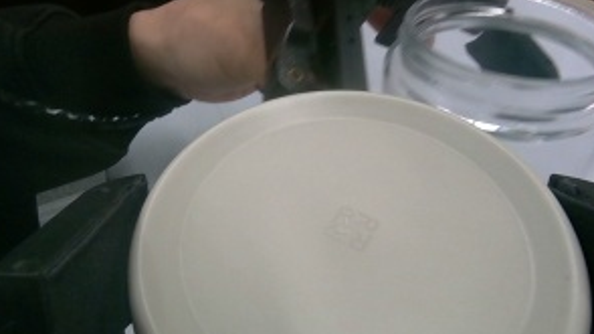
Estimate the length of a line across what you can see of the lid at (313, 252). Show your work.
Real span ≈ 7.6 cm
Edge pixels: (132, 252), (578, 252)
Span in the image = 578 − 132 = 446 px
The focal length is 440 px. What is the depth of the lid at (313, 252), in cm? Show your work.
Depth = focal length × real span / span in the image = 440 × 7.6 / 446 = 7.5 cm
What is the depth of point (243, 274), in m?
0.073
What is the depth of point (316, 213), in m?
0.080
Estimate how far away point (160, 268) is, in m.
0.073
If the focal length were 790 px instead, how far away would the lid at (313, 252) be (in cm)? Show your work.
Depth = focal length × real span / span in the image = 790 × 7.6 / 446 = 13.5 cm
